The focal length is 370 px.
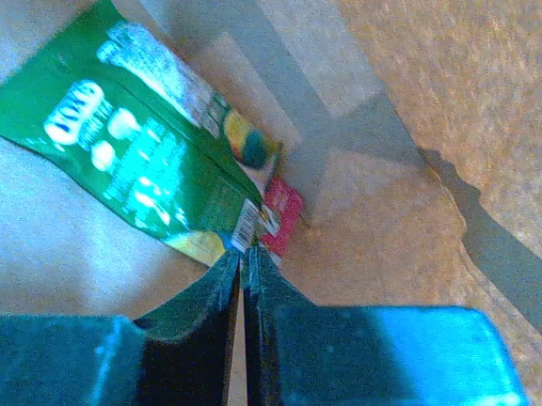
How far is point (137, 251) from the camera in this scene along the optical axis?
8.40 inches

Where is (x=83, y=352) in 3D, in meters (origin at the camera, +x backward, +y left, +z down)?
(-0.030, 0.016, 0.013)

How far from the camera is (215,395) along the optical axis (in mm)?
61

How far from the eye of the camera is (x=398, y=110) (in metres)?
0.290

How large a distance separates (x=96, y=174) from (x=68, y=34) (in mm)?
92

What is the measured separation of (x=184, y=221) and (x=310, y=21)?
170mm

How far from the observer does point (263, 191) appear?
0.297 metres

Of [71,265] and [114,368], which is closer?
[114,368]

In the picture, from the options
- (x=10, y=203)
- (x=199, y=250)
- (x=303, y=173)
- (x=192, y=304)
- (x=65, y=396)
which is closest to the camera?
(x=65, y=396)

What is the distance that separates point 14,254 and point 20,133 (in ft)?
0.196

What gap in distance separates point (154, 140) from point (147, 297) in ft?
0.323

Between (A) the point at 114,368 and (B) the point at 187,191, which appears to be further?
(B) the point at 187,191

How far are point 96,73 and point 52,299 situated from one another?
5.28 inches

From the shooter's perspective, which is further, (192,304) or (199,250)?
(199,250)

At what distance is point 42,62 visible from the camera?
204 millimetres

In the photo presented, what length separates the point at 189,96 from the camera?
26.3 centimetres

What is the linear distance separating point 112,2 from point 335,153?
20.6 cm

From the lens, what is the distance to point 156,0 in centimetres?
28.8

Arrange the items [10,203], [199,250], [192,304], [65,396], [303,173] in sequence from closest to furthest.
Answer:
[65,396], [192,304], [10,203], [199,250], [303,173]

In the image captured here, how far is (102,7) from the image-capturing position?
0.248 metres

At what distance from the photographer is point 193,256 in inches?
9.30

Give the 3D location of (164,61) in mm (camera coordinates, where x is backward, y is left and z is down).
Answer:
(-256, 74, -98)

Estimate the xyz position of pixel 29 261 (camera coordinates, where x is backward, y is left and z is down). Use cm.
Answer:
(-17.0, 11.4, 2.8)
